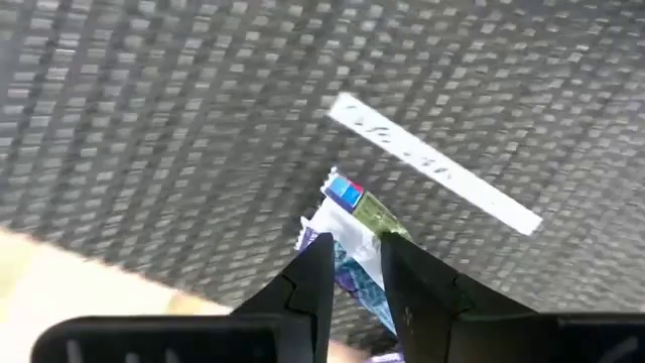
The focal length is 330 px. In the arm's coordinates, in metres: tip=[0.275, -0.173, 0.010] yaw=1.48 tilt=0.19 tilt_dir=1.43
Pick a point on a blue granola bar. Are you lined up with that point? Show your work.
Blue granola bar: pixel (347, 264)
Going straight down, the gripper lands at: (352, 237)
Offset right in the image ≈ -0.002 m
Offset up in the image ≈ -0.011 m
Image right, in the arm's axes = (cos(yaw), sin(yaw)) = (cos(1.48), sin(1.48)) = (0.091, 0.996)
Image up, in the arm's axes = (-sin(yaw), cos(yaw)) = (-0.996, 0.091)
Move = offset right × image right + offset up × image up = -0.002 × (0.091, 0.996) + (-0.011) × (-0.996, 0.091) = (0.011, -0.003) m
New position = tip + move = (0.275, -0.173) + (0.011, -0.003) = (0.286, -0.176) m
Length of the move = √(0.011² + (-0.003)²) = 0.011 m
Lined up (within 0.02 m)? 0.011 < 0.02, so yes
